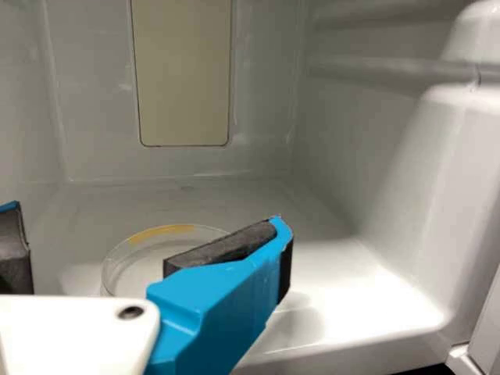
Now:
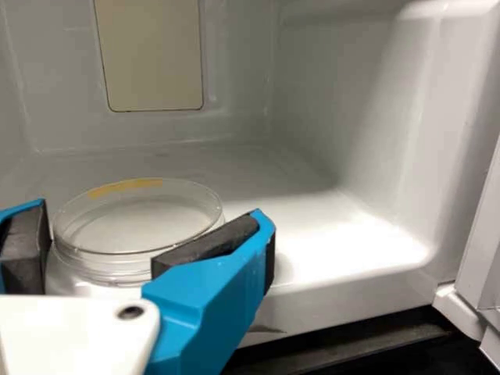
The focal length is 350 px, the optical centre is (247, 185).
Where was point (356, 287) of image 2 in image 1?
[377, 349]
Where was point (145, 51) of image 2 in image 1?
[178, 91]
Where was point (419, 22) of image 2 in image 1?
[444, 105]
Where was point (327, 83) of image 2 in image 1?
[351, 136]
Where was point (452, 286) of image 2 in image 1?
[465, 348]
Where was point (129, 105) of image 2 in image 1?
[159, 140]
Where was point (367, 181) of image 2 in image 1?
[387, 237]
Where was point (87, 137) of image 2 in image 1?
[117, 168]
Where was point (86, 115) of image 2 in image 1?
[118, 148]
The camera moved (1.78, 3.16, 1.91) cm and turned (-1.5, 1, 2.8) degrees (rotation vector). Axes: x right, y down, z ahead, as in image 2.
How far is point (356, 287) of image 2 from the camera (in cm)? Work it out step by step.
In image 1: (377, 349)
Lens distortion: small
With the camera's turn undone = (377, 349) rotated by (1.5, -1, -2.8) degrees = (376, 331)
Parallax in y = 331 - 287 = 44 px
Pixels from centre = 331 - 185 = 146 px
Depth = (focal length * move down - pixels from centre * move ahead) / parallax = (350 * 3.16 - 146 * 1.91) / 44 = (1106 - 278.86) / 44 = 827.14 / 44 = 18.8 cm
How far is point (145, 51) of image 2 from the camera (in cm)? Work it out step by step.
In image 1: (178, 91)
Lens distortion: small
With the camera's turn undone = (178, 91) rotated by (1.5, -1, -2.8) degrees = (166, 84)
Parallax in y = 84 - 51 = 33 px
Pixels from centre = 84 - 185 = -101 px
Depth = (focal length * move down - pixels from centre * move ahead) / parallax = (350 * 3.16 - (-101) * 1.91) / 33 = (1106 - (-192.91)) / 33 = 1298.91 / 33 = 39.4 cm
